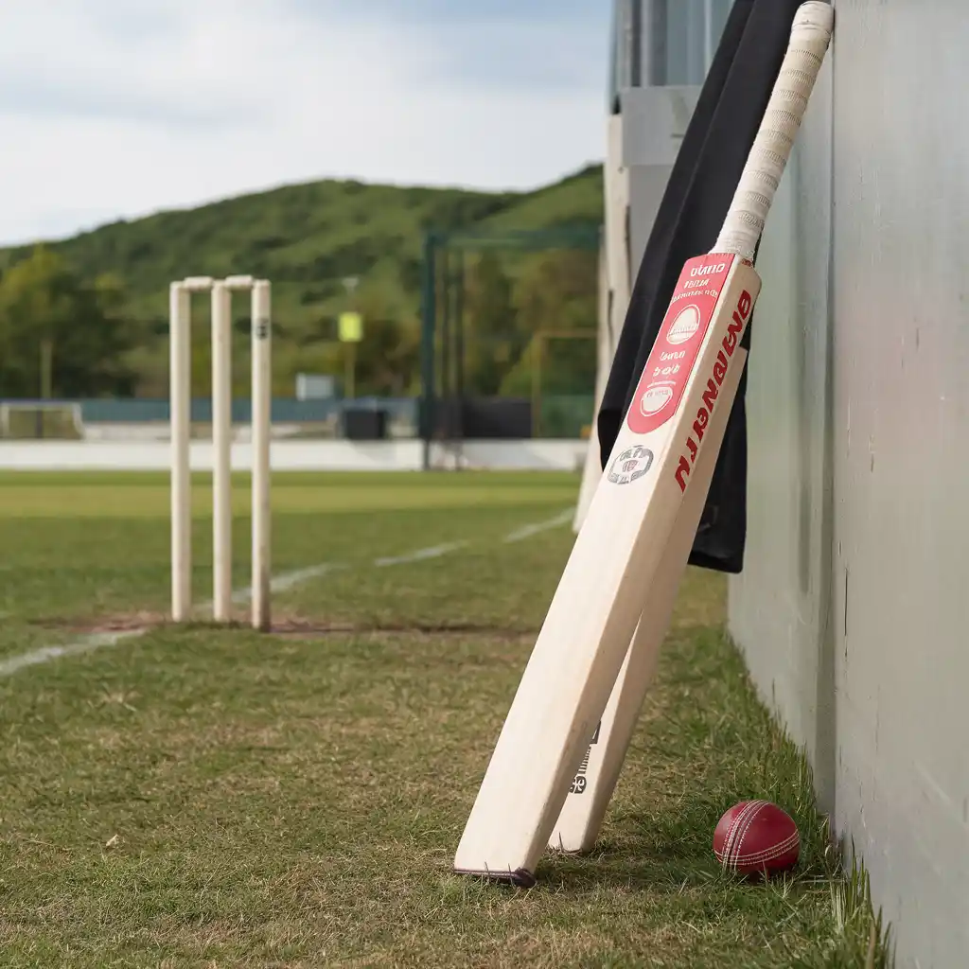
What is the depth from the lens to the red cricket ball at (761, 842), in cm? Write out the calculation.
Edges: (712, 839), (799, 839)
Physical size across the view ~ 14.0 cm
Size in pixels = 799 - 712 = 87 px
Focal length ~ 1430 px
Depth = focal length * physical size / size in pixels = 1430 * 14.0 / 87 = 230.1 cm
